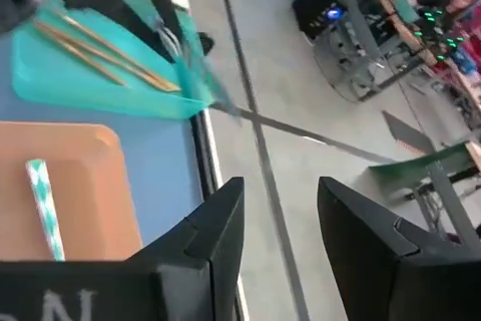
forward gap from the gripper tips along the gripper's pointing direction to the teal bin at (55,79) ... 26.7 centimeters
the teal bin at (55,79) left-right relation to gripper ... left
